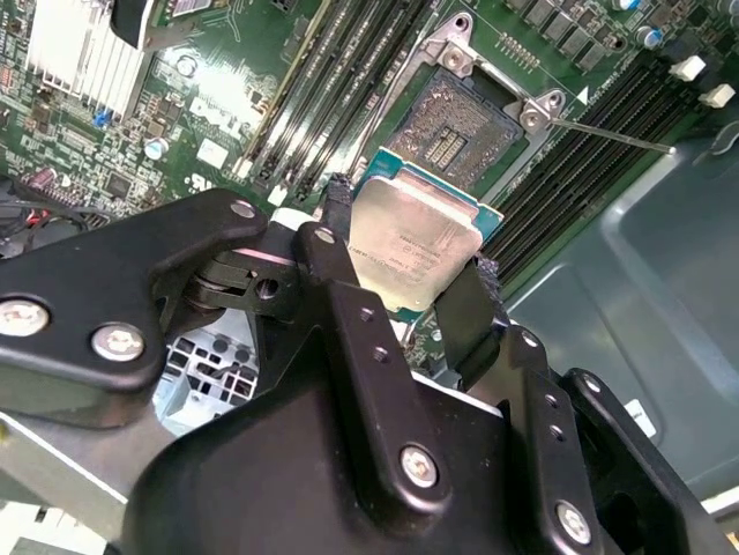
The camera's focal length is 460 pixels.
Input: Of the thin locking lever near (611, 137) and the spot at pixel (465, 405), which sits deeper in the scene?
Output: That's the thin locking lever near (611, 137).
